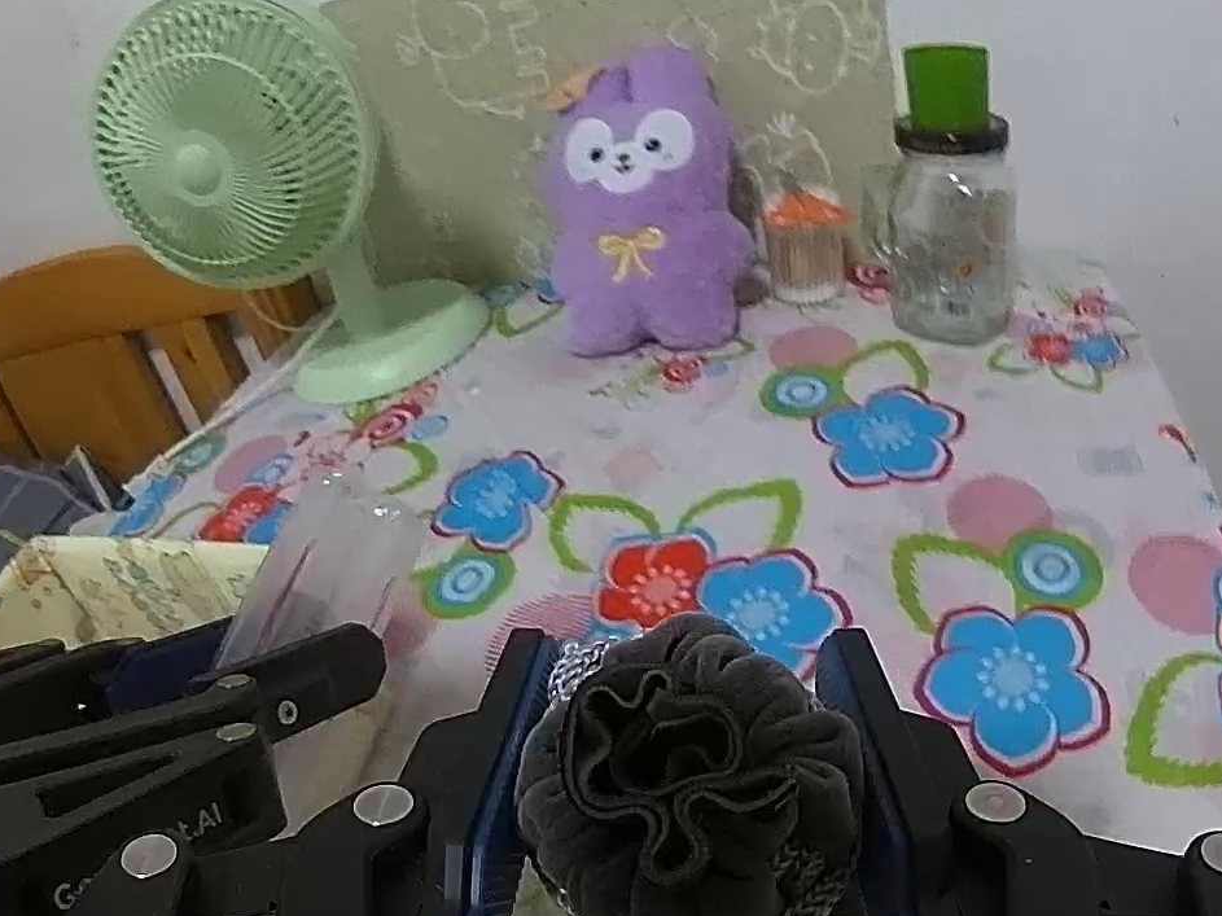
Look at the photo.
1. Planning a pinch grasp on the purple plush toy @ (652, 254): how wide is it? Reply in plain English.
About 0.119 metres.
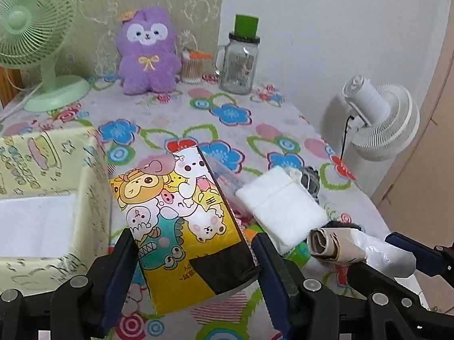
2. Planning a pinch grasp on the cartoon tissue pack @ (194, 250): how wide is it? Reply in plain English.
About 0.044 metres.
